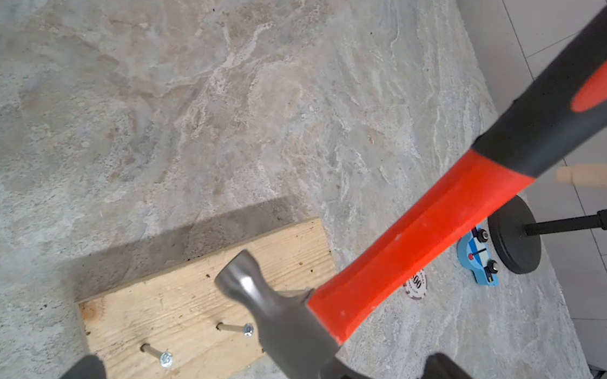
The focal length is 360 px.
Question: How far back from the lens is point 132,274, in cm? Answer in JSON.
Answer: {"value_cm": 26.2}

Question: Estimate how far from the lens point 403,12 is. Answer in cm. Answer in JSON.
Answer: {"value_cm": 55.7}

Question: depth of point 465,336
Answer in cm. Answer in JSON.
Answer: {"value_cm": 47.3}

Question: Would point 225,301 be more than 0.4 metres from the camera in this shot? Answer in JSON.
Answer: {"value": false}

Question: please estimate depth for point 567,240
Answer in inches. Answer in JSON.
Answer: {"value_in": 26.6}

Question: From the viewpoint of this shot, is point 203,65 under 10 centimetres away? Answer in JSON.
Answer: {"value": false}

